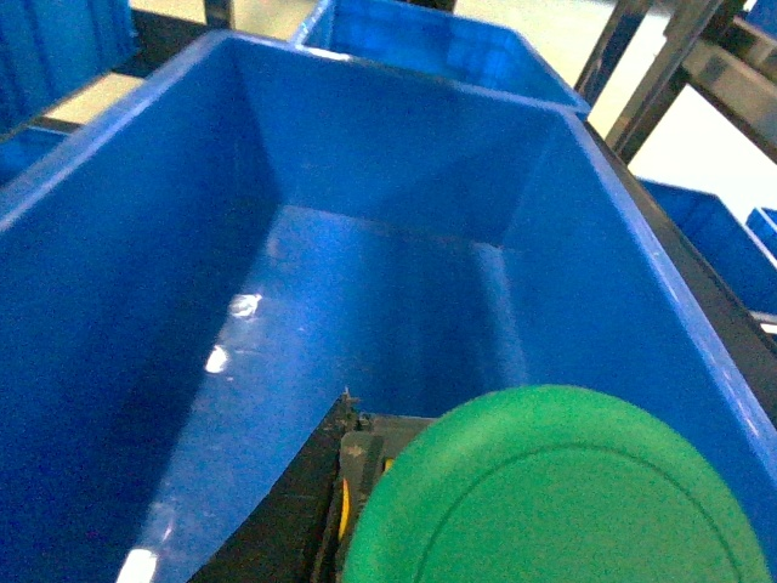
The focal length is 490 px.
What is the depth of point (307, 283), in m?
0.47
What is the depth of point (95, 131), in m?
0.27
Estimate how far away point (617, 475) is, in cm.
6.1
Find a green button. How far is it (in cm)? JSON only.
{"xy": [560, 499], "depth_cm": 6.0}
